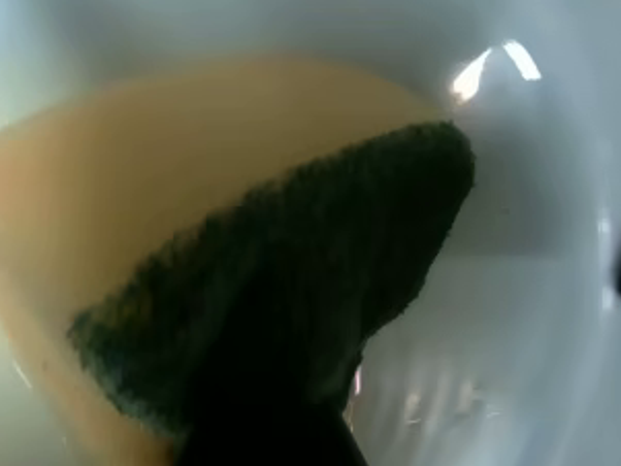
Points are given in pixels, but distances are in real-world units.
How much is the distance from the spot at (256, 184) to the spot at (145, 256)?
~1.7 cm
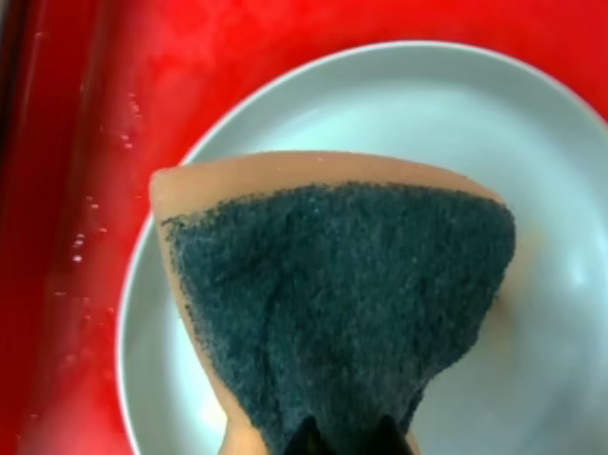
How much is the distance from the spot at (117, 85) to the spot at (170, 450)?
~11.1 cm
